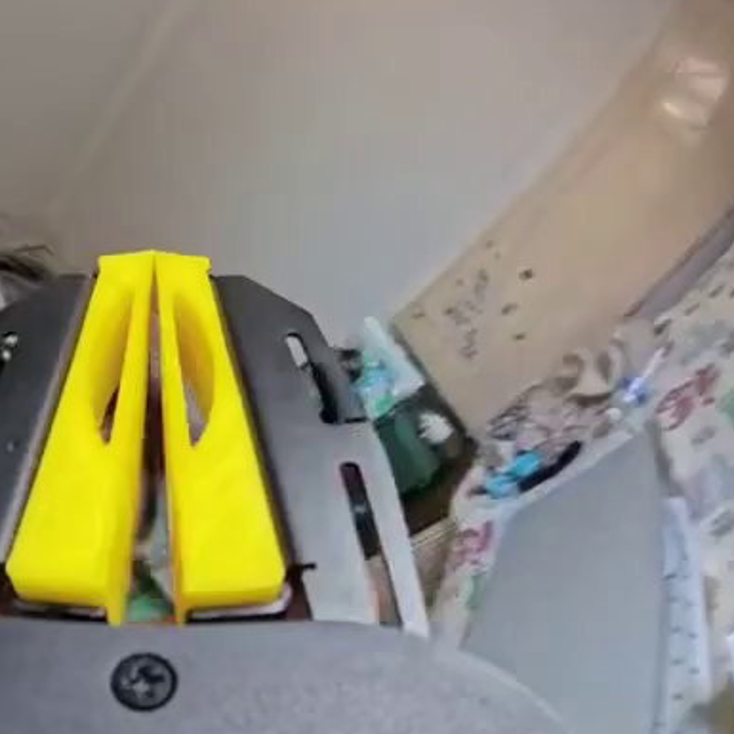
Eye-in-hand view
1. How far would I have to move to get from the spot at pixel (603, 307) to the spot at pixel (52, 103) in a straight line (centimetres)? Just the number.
280.3
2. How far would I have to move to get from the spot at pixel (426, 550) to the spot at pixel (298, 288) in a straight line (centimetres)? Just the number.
130.1
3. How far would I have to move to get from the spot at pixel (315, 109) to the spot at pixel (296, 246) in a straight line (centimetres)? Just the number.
65.1
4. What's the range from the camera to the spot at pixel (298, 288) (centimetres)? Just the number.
256.0
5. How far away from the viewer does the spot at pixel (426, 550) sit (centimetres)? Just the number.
200.8
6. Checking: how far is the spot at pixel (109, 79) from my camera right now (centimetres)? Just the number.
239.7
